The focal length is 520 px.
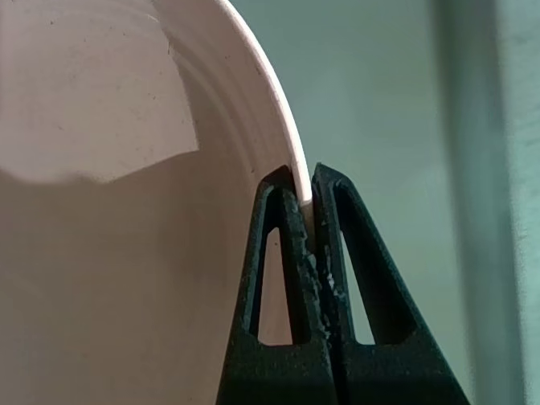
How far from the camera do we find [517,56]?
233mm

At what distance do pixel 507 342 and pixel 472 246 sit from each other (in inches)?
2.35

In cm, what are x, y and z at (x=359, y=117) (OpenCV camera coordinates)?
(5.2, -5.0, 30.7)

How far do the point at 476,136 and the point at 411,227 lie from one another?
0.219ft

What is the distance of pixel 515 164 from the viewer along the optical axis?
251 mm

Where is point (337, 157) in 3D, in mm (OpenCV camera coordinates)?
(41, -28, 325)

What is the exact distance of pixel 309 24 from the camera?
11.94 inches

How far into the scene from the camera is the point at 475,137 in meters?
0.279

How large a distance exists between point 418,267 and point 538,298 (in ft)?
0.236

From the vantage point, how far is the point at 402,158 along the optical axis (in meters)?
0.302

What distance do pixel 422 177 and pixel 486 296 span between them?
81mm

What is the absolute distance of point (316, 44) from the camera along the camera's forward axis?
12.02 inches

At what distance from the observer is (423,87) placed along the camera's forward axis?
28.1 centimetres

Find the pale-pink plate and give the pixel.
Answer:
[36,194]

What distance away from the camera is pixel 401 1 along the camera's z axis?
0.270 meters
